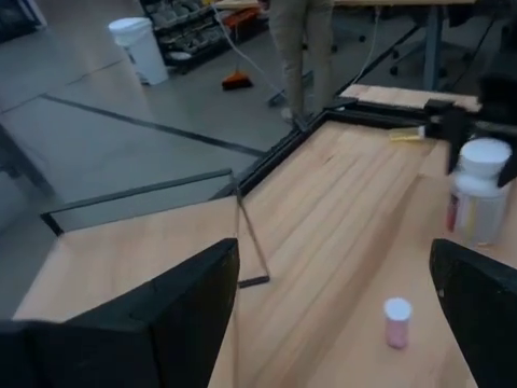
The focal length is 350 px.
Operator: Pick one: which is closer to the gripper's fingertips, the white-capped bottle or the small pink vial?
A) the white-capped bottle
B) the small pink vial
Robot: B
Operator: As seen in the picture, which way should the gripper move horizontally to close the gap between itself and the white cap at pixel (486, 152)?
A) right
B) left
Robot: A
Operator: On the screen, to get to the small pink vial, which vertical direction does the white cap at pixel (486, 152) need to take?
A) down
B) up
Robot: A
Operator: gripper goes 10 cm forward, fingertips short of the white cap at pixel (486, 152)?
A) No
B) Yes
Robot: B
